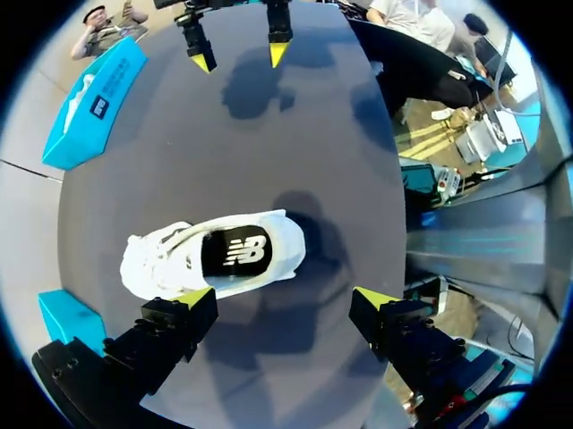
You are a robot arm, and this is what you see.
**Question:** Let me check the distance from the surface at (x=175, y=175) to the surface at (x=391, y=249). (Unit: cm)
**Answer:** About 36.8 centimeters.

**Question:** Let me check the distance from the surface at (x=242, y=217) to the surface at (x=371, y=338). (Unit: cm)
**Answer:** About 15.1 centimeters.

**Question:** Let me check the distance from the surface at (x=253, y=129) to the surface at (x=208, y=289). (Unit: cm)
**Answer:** About 25.8 centimeters.

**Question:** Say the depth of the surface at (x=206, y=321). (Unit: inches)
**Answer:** About 3.3 inches.

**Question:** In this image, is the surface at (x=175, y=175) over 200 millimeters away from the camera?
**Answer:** Yes.

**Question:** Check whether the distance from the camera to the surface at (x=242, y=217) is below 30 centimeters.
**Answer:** Yes.

